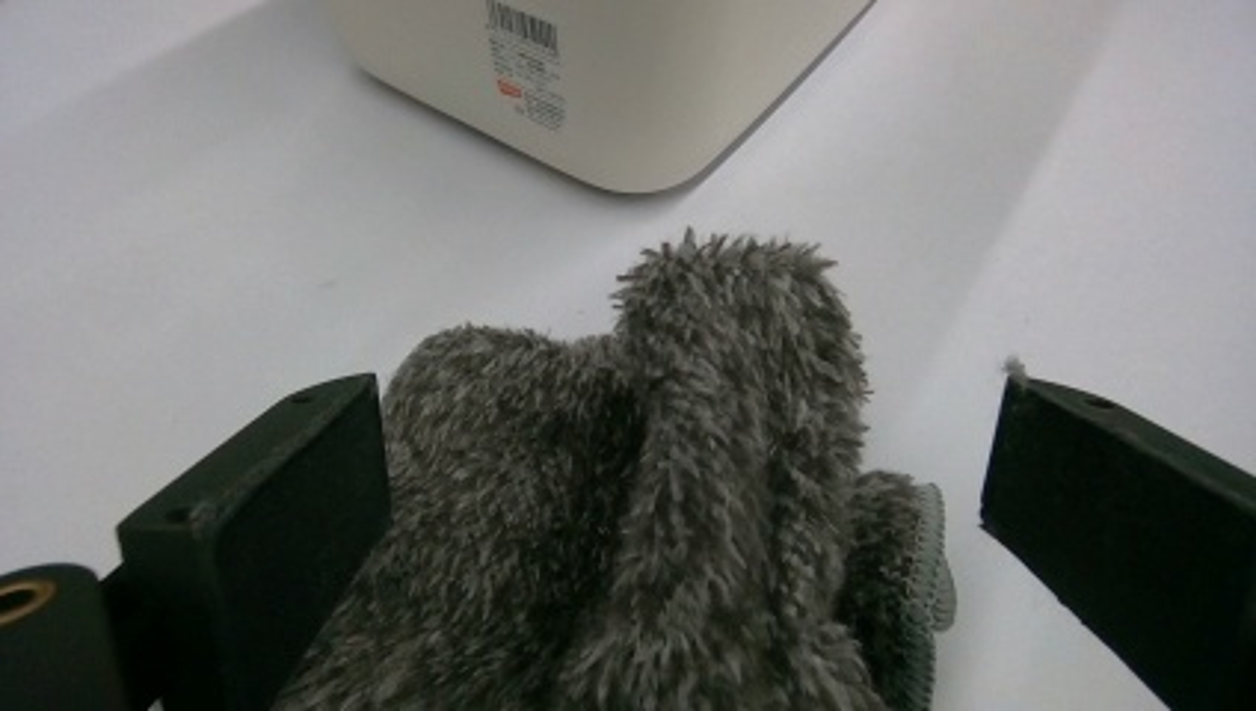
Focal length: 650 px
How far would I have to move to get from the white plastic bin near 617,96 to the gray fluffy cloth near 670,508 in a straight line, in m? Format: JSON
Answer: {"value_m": 0.139}
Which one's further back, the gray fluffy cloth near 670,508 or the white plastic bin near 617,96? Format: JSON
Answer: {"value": "white plastic bin"}
